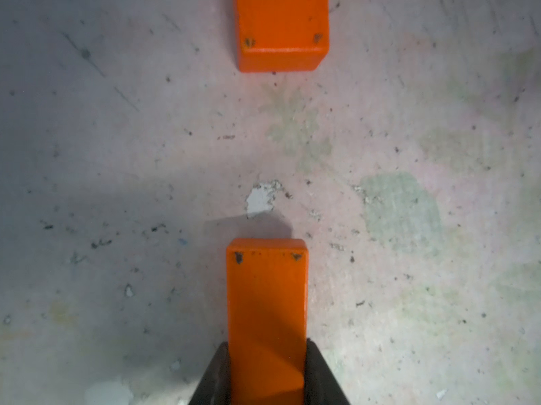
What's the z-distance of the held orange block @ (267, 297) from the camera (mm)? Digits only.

76

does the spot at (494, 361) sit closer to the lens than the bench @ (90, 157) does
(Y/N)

N

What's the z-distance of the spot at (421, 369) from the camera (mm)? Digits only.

111

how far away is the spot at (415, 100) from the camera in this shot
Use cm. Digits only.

9.5

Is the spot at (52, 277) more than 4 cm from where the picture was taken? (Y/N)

Y

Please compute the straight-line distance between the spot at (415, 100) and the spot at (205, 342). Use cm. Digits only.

12.5

